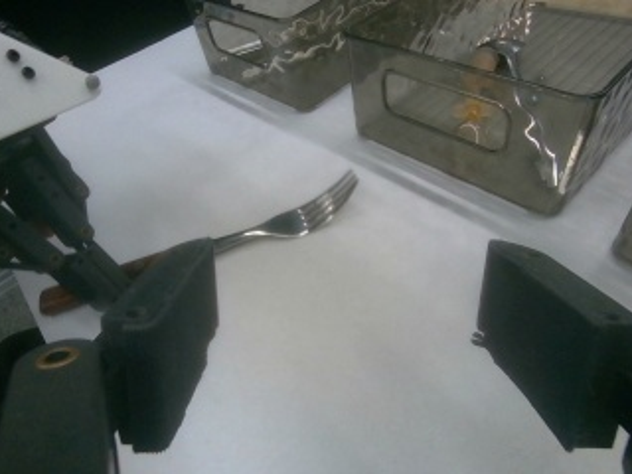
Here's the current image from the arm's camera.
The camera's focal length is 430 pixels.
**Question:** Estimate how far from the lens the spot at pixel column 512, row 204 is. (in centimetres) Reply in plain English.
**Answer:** Roughly 25.4 cm.

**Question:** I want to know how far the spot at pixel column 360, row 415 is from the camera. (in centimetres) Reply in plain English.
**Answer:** Somewhere near 18.6 cm.

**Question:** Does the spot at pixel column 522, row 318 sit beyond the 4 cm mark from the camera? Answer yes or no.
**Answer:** yes

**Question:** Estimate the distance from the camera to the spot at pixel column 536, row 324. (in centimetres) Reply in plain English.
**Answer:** 8.1 cm.

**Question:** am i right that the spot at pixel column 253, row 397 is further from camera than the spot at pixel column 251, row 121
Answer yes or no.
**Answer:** no

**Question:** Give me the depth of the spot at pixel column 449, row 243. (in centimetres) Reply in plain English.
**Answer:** I'd estimate 24.1 cm.

